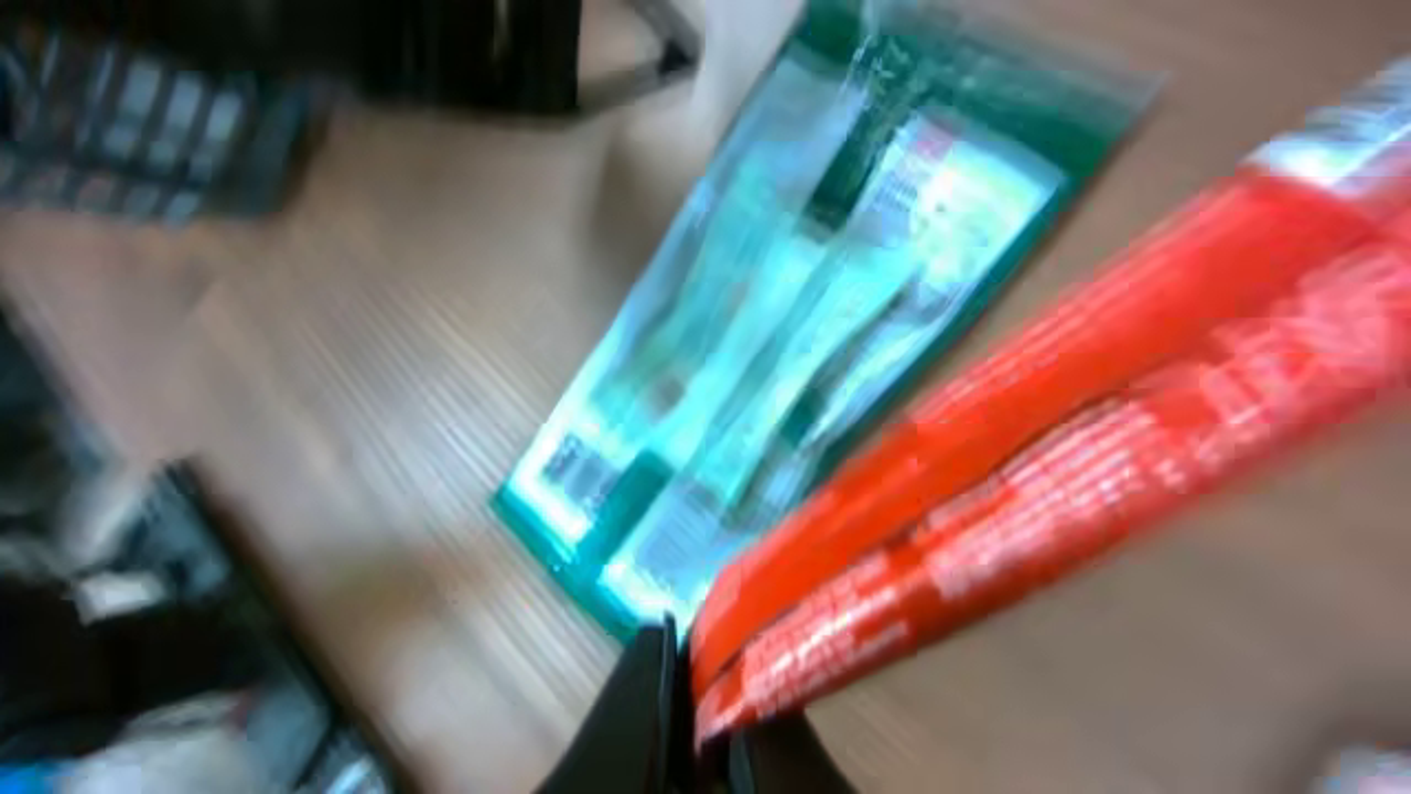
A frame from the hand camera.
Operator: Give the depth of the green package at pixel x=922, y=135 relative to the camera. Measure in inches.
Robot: Somewhere near 10.9 in.
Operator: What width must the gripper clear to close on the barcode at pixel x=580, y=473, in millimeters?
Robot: I'd put it at 33 mm.
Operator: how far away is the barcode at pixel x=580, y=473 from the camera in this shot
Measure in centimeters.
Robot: The depth is 33.9 cm.
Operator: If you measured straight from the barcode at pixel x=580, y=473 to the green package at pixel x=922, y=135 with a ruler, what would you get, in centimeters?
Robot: That's roughly 20.8 cm.
